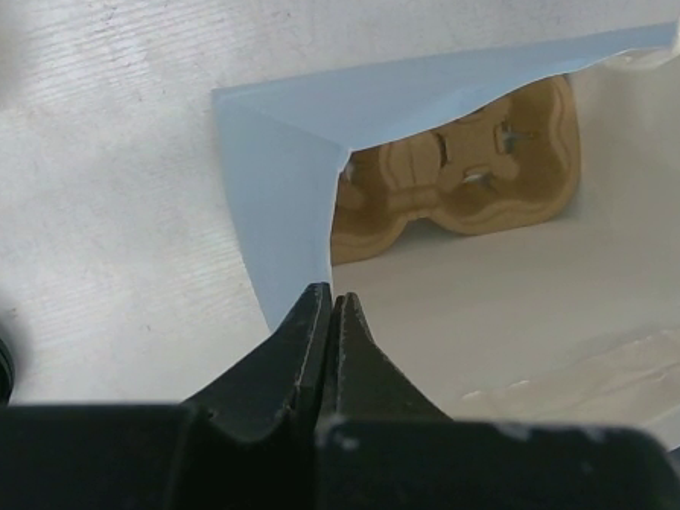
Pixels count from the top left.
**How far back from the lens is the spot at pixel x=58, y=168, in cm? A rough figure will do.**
36 cm from the camera.

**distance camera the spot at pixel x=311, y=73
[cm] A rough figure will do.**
Somewhere near 39 cm.

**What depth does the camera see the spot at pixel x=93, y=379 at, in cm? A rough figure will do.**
The depth is 40 cm.

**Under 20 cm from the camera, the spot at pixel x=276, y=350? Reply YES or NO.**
YES

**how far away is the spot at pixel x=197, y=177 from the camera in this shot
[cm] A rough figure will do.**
It's 38 cm away.

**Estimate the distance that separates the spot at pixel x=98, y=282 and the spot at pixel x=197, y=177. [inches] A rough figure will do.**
~4 in

